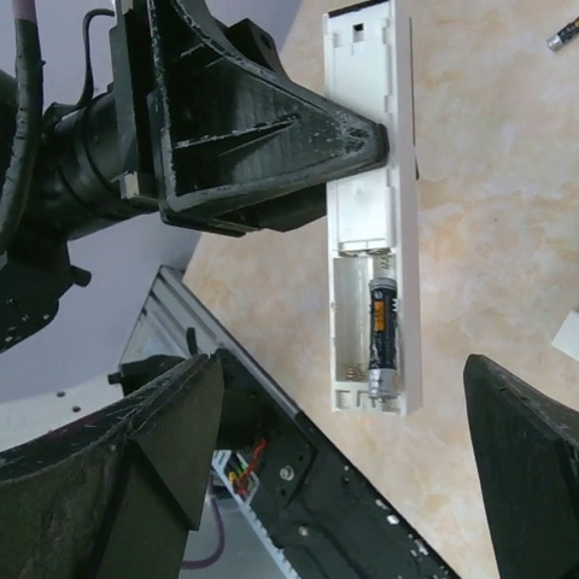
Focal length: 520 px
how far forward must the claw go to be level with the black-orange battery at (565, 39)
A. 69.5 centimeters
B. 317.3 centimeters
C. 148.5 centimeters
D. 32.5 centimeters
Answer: D
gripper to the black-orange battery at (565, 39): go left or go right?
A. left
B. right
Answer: B
